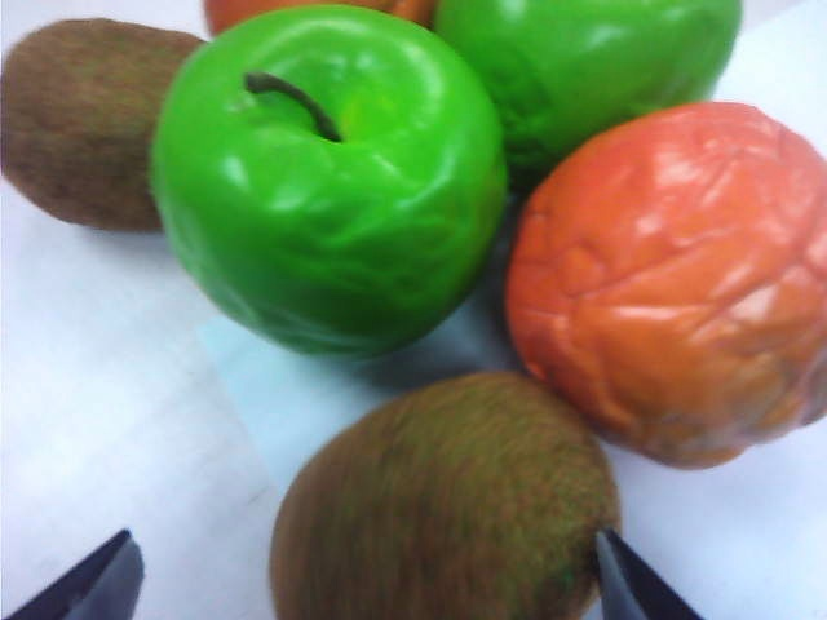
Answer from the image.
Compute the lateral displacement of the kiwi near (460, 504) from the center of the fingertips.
From here, 1.6 centimeters to the right.

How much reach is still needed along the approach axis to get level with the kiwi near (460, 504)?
Estimated 0.6 centimeters.

